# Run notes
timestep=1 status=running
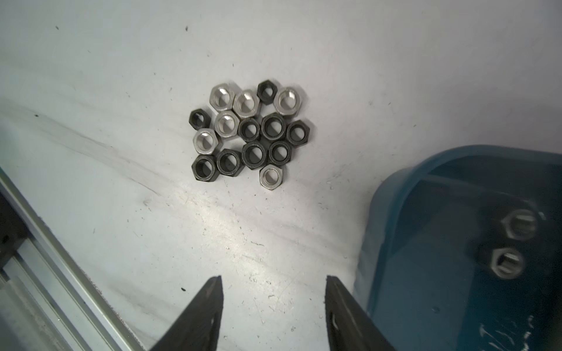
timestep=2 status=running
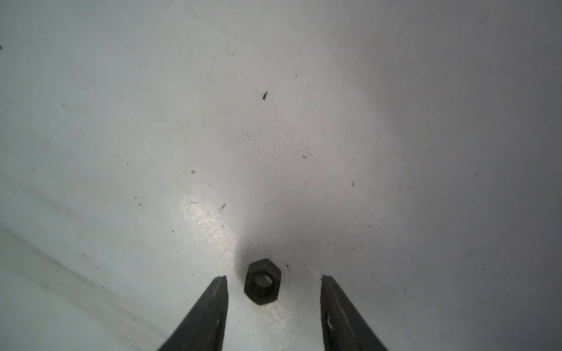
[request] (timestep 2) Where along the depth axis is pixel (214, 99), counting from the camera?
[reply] roughly 101 millimetres
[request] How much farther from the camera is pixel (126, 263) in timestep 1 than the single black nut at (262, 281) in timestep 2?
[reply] 102 millimetres
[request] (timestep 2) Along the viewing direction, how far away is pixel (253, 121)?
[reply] roughly 101 millimetres
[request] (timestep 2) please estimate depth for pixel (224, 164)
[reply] roughly 103 millimetres
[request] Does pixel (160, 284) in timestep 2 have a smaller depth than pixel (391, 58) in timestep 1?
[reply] yes
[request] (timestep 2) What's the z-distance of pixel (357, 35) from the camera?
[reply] roughly 95 millimetres
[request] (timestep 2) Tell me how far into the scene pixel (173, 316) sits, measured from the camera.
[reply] roughly 112 millimetres
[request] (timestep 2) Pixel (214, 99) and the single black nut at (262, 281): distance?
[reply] roughly 92 millimetres
